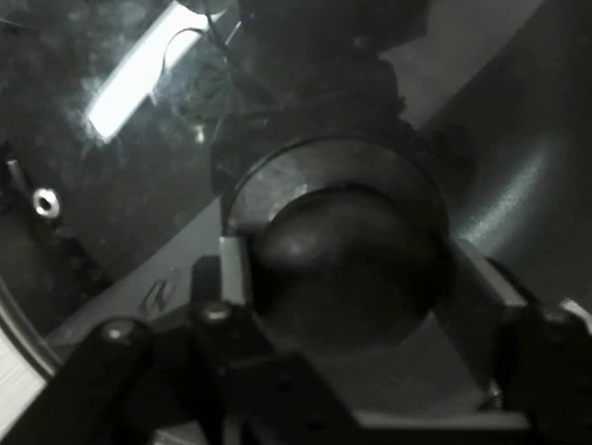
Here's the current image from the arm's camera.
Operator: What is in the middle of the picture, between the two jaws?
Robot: A dark, rounded object
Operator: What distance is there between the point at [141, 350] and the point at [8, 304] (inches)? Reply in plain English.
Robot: Measured in 3D, the distance from the point at [141, 350] to the point at [8, 304] is 4.7 inches.
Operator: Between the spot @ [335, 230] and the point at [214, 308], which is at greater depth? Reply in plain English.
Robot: Of the spot @ [335, 230] and the point at [214, 308], the camera is farther from the spot @ [335, 230].
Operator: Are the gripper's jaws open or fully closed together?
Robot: The jaws are open, with a gap between them.
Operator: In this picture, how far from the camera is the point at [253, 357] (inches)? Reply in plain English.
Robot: The point at [253, 357] sits 4.2 inches from the camera.
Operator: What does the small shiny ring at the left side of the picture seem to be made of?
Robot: It seems to be made of metal.
